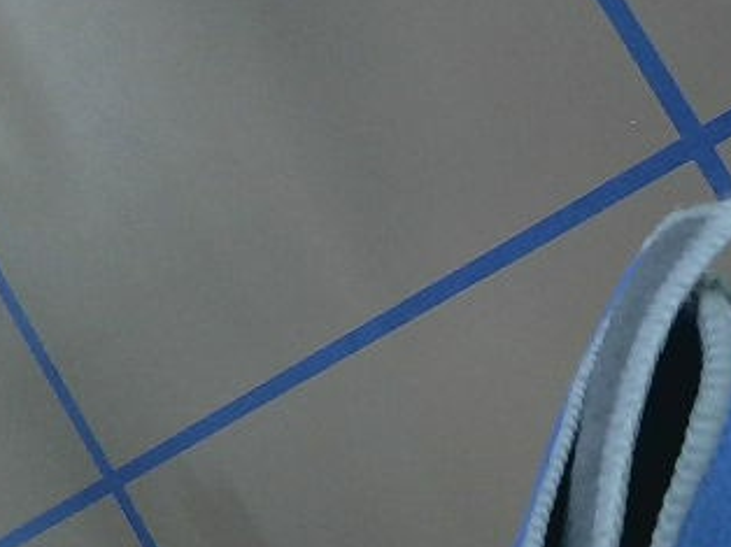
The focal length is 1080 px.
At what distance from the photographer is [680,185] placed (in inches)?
17.66

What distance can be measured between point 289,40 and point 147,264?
0.511 ft

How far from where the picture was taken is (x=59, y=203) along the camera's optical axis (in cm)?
62.9

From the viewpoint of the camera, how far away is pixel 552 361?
497 millimetres

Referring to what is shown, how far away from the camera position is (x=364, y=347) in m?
0.549

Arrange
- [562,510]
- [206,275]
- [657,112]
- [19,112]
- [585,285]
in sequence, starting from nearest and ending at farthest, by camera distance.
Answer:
[562,510] < [657,112] < [585,285] < [206,275] < [19,112]

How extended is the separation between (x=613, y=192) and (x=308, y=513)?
0.250 metres

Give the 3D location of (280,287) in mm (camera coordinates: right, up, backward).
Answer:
(-43, -7, -566)

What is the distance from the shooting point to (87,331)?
0.641m

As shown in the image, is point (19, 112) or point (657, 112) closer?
point (657, 112)

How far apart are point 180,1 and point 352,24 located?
0.330 ft

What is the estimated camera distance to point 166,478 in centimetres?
63.7

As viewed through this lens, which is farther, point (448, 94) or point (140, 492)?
point (140, 492)

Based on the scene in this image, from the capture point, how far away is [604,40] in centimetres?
45.1

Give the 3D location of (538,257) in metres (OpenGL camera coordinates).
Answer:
(0.080, 0.007, -0.489)

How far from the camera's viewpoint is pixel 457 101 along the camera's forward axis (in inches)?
19.36

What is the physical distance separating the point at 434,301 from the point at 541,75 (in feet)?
0.402

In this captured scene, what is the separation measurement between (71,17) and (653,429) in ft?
1.653

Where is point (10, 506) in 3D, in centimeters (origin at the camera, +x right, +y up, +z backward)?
(-21.9, -14.5, -70.8)

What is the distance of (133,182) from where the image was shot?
59.9 cm

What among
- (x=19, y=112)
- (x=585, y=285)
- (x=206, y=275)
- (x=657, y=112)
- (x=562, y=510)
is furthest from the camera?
(x=19, y=112)

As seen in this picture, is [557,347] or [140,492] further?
[140,492]

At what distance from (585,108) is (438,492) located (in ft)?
0.688
